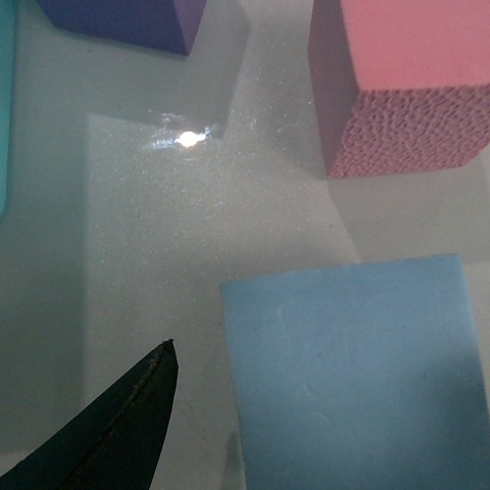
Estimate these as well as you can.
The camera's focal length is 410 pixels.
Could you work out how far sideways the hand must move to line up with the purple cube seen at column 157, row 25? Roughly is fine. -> 6 centimeters to the left, roughly.
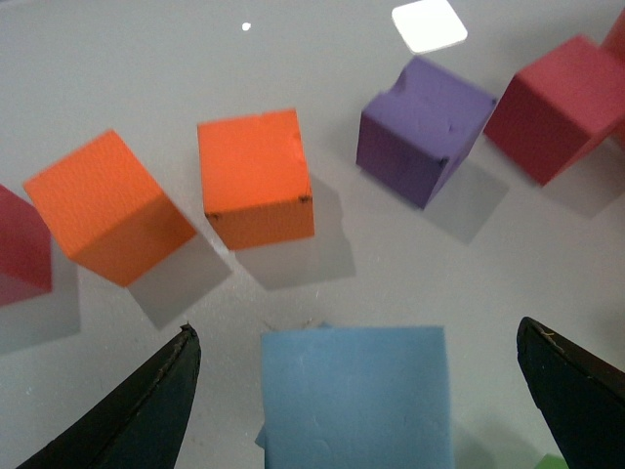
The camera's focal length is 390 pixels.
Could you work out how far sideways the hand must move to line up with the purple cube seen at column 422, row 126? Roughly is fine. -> 5 centimeters to the right, roughly.
